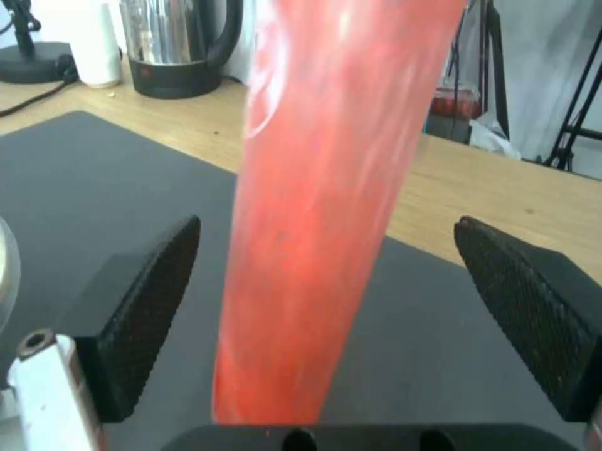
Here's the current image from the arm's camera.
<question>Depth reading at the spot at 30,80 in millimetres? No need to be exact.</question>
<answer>519 millimeters</answer>
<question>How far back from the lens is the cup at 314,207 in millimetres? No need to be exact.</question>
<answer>104 millimeters</answer>
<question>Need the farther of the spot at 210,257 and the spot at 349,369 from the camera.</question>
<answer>The spot at 210,257</answer>
